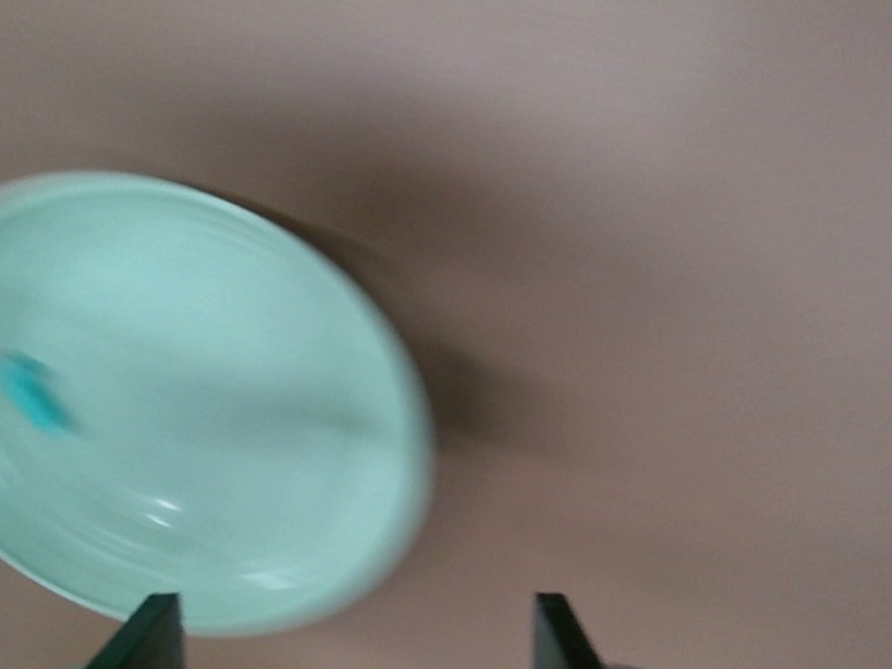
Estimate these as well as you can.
Q1. Please find the distance between the green plate at (141, 389) and the gripper's fingertips.
A) 5.3 inches
B) 9.3 inches
A1. A) 5.3 inches

